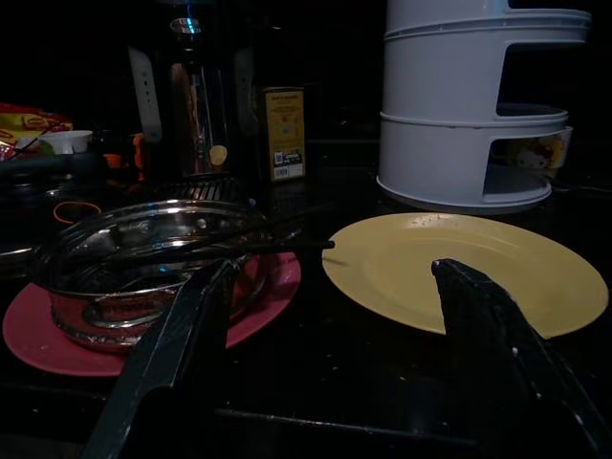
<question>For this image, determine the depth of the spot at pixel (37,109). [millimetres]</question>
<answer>Around 665 mm.</answer>
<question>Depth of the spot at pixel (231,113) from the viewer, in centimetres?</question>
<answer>Around 50.0 cm.</answer>
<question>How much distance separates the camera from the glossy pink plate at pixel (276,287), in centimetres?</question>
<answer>Around 29.7 cm.</answer>
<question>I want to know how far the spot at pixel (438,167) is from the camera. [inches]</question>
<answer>Around 18.5 in.</answer>
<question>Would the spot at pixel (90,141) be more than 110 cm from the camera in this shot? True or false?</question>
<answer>False.</answer>
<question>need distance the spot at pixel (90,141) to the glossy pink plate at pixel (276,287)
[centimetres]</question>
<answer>Around 50.2 cm.</answer>
